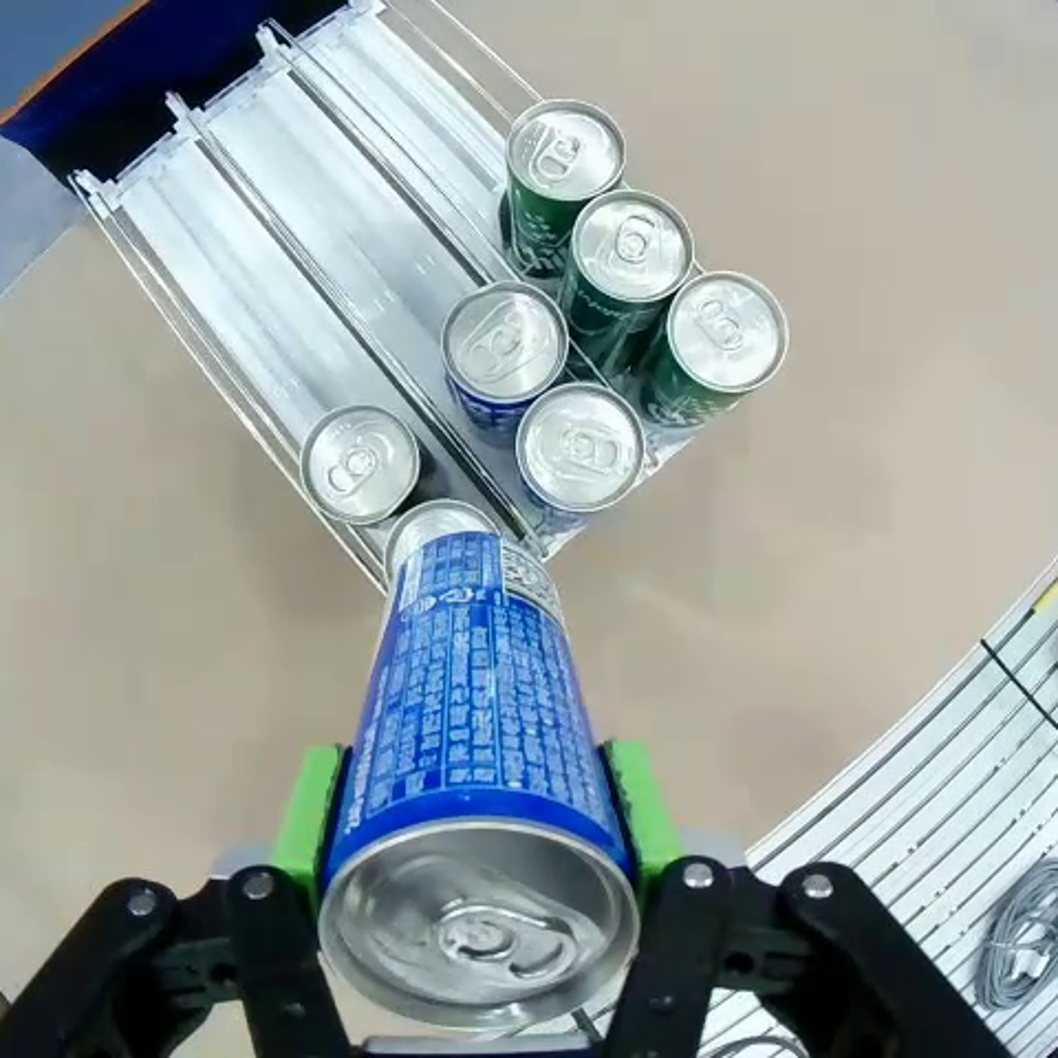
<question>How wide does the blue-and-white can at (x=503, y=336) measure?
[A] 4.9 cm
[B] 2.4 cm
[C] 1.1 cm
[D] 0.6 cm</question>
<answer>[A]</answer>
